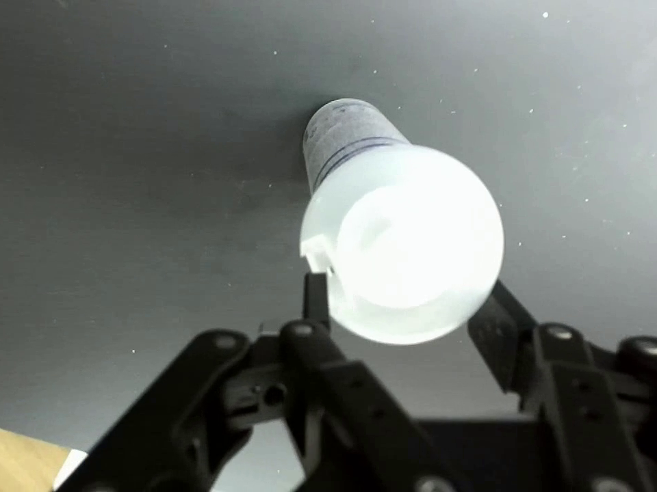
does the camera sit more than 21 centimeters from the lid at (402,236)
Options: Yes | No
No
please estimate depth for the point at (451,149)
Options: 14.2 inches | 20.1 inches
14.2 inches
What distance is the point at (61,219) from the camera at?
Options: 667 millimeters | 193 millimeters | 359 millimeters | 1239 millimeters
359 millimeters
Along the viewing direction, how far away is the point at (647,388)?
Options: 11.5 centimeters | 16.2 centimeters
11.5 centimeters
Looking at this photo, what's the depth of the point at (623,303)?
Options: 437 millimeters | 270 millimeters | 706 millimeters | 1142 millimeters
437 millimeters
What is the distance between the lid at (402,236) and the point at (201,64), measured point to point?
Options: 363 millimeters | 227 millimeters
227 millimeters
